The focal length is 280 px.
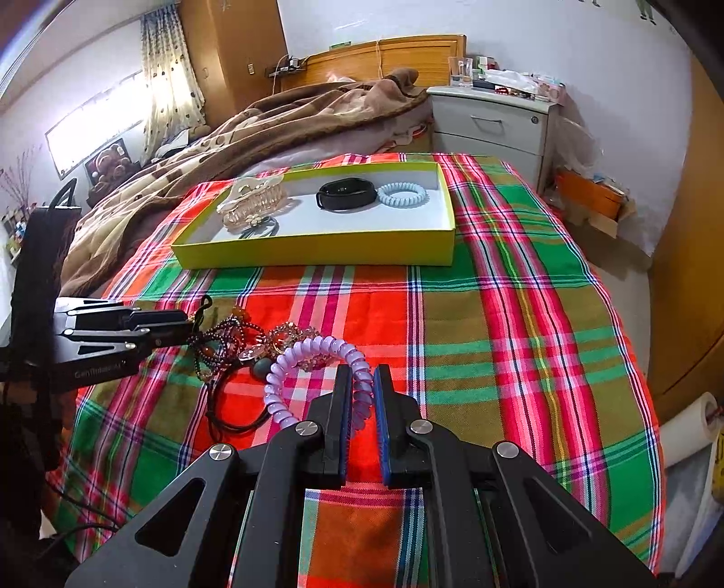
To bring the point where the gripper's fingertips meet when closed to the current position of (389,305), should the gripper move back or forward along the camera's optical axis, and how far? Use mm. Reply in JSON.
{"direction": "forward", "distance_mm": 64}

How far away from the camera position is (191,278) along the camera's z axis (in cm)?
25.5

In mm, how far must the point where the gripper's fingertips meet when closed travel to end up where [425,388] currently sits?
43

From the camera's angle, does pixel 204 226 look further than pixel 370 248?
Yes

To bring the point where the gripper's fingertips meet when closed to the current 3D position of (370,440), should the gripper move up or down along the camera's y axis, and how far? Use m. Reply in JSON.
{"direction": "down", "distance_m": 0.035}

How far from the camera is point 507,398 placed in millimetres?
136

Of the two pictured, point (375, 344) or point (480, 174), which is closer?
point (375, 344)

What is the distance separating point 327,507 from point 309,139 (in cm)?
72.4

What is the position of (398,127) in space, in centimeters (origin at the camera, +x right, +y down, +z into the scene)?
(12.2, -56.2, 75.6)

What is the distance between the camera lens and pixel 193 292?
237 millimetres

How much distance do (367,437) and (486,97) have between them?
0.91m

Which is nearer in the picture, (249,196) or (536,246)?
(536,246)

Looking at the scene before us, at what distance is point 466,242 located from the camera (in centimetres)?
22.8

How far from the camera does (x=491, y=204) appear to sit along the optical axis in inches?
10.56

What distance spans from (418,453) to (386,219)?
9.10 inches

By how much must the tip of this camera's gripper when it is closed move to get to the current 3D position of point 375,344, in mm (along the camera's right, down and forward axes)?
(8, -11, 45)

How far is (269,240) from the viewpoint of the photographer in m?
0.21

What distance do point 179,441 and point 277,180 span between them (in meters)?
0.28

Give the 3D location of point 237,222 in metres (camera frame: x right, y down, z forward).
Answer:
(-0.143, -0.095, 0.294)

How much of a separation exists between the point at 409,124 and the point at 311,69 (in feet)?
4.01

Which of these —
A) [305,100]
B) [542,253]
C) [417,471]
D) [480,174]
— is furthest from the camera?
[305,100]

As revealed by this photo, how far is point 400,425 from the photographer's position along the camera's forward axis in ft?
0.26

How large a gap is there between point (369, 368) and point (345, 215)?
0.650ft

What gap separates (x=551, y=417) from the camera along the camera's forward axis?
4.74 inches

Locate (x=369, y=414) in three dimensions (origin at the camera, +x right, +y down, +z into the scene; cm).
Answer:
(0.4, 4.9, 11.8)

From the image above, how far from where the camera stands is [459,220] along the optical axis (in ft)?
0.84

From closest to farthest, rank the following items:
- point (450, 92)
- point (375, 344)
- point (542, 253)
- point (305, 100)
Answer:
point (375, 344)
point (542, 253)
point (450, 92)
point (305, 100)
